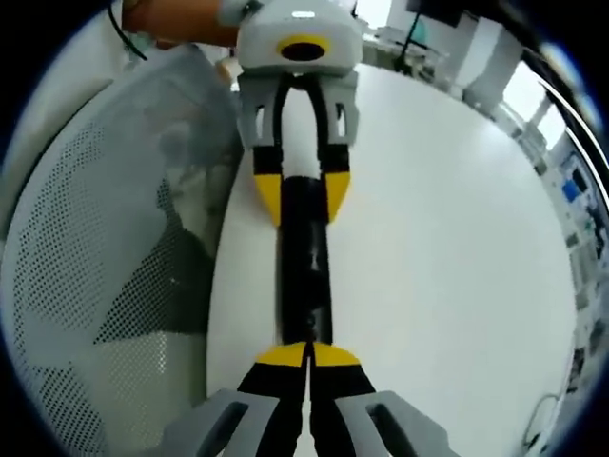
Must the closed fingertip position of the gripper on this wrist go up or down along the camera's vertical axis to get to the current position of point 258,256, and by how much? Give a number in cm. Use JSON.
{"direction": "up", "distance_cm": 4.4}

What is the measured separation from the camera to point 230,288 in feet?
0.518

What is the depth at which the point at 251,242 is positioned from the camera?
175 mm

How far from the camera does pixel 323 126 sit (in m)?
0.141

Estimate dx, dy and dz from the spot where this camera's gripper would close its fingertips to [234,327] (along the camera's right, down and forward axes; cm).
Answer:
(-6.9, 1.2, 1.8)

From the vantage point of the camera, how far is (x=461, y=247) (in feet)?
0.640

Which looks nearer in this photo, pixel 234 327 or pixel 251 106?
pixel 251 106

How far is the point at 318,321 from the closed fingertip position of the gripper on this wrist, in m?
0.013

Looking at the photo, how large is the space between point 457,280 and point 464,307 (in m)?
0.034

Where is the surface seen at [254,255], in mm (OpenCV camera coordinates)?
(-44, 11, 171)

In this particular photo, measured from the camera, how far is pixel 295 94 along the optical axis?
0.295 meters

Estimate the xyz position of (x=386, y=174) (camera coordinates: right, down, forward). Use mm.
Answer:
(101, -86, 226)

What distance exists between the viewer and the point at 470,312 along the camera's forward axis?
6.43 inches

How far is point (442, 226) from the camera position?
0.670ft

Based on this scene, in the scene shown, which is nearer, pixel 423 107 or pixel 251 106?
pixel 251 106

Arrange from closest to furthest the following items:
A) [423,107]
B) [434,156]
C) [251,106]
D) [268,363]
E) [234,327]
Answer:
[268,363] → [251,106] → [234,327] → [434,156] → [423,107]

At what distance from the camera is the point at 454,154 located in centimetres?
27.4

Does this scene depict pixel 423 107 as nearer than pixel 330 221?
No

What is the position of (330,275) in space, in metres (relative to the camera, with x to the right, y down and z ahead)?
(0.022, 0.028, 0.172)

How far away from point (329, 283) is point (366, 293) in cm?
3.8

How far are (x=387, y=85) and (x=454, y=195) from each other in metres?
0.378

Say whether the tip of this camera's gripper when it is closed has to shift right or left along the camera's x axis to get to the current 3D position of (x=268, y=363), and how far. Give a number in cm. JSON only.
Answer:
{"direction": "left", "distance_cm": 2.8}

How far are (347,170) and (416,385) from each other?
0.677 feet

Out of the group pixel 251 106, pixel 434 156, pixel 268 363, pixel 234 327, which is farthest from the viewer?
pixel 434 156

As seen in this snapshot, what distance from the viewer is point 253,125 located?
13.3cm

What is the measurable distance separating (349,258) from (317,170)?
106mm

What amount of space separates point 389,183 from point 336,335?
181 millimetres
